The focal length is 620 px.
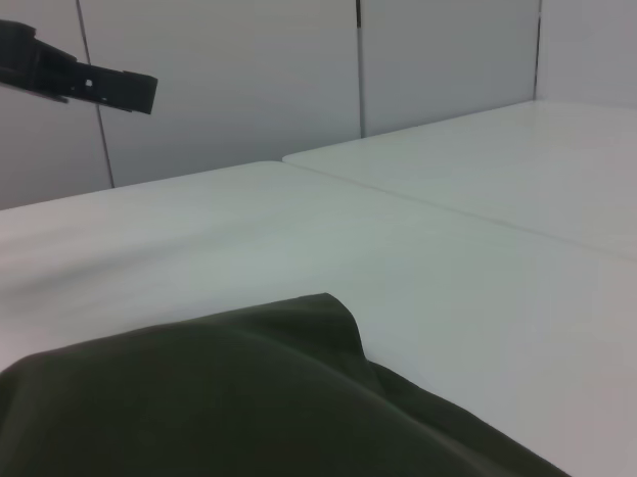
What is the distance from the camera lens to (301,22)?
927 millimetres

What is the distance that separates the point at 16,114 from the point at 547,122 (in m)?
0.808

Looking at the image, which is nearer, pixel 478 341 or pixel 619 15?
pixel 478 341

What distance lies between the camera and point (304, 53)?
0.943 m

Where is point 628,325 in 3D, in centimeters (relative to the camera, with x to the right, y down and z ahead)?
(18.8, 5.3, 37.8)

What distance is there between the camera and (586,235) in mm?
528

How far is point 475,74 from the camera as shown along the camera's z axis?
1098mm

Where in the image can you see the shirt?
(248,406)

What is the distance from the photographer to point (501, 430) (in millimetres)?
290

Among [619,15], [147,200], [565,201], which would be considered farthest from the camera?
[619,15]

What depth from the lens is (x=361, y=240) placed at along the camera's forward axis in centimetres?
55.3

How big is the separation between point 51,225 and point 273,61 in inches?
17.04

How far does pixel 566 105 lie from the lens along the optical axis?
112.5 centimetres

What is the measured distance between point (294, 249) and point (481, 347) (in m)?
0.219

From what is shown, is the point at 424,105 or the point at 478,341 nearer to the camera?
the point at 478,341

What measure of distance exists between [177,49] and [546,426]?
78.0 cm

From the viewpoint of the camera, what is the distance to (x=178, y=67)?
3.007ft

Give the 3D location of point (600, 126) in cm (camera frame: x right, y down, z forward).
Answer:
(42.7, -17.0, 94.3)
